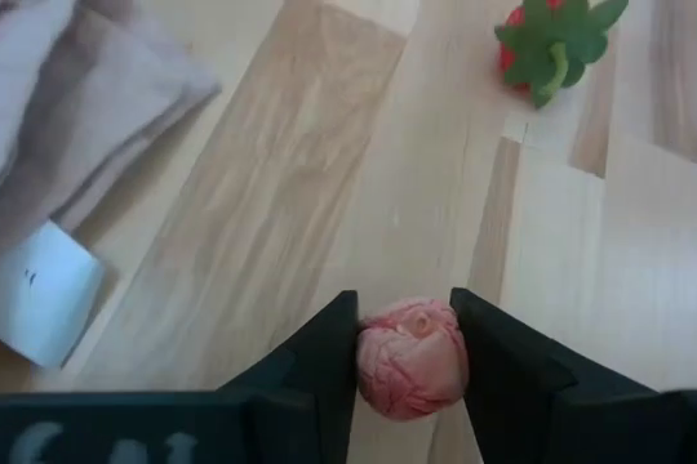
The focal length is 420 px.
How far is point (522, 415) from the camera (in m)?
0.066
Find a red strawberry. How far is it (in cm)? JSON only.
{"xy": [547, 38], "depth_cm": 13.9}
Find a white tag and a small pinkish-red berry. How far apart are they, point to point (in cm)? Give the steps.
White tag: pixel (36, 290), depth ≈ 9.5 cm
Small pinkish-red berry: pixel (413, 374), depth ≈ 8.4 cm
Gap across the image ≈ 8.6 cm
Depth gap = 9.5 − 8.4 = 1.1 cm
Straight-line distance = √(gap across the image² + depth gap²) = √(8.6² + 1.1²) = 8.7 cm
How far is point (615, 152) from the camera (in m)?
0.161
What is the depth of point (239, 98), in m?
0.134
